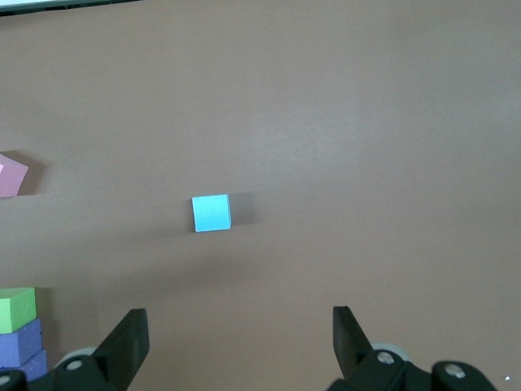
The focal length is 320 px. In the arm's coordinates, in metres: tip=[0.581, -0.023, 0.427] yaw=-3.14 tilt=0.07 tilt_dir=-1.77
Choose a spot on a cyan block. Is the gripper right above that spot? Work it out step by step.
Cyan block: at (212, 216)
Spot straight below the gripper: (251, 217)
Error right in the image ≈ -0.064 m
Error up in the image ≈ 0.010 m
Image right, in the arm's axes = (cos(yaw), sin(yaw)) = (cos(-3.14), sin(-3.14)) = (-1.000, -0.002)
Image up, in the arm's axes = (-sin(yaw), cos(yaw)) = (0.002, -1.000)
Move = error right × image right + error up × image up = -0.064 × (-1.000, -0.002) + 0.010 × (0.002, -1.000) = (0.064, -0.010) m
Goal = tip + move = (0.581, -0.023) + (0.064, -0.010) = (0.645, -0.033) m
Length of the move = √(0.064² + (-0.010)²) = 0.065 m
Lined up (within 0.02 m)? 0.065 ≥ 0.02, so no
